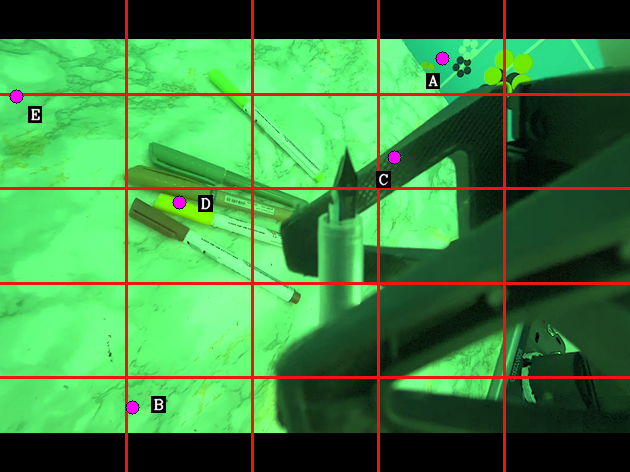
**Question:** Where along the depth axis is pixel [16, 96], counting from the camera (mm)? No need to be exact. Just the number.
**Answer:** 240

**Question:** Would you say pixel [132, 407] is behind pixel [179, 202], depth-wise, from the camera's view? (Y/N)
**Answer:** N

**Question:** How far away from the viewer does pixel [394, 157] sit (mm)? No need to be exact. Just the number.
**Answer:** 96

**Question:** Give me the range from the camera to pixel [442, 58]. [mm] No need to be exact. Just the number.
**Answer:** 566

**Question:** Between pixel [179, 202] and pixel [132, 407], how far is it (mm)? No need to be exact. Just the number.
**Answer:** 125

